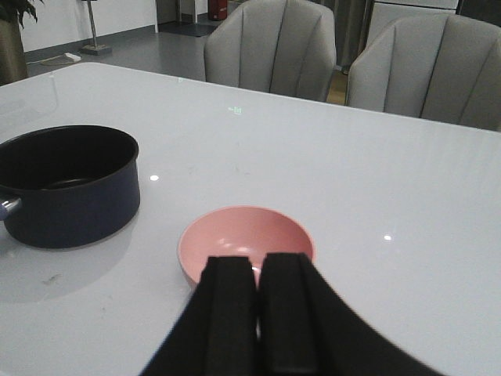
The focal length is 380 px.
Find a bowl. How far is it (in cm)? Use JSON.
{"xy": [251, 231], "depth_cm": 44.1}
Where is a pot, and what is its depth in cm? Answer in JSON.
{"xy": [70, 175], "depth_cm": 55.8}
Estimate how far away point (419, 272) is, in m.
0.439
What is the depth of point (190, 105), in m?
0.871
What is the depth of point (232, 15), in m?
1.376
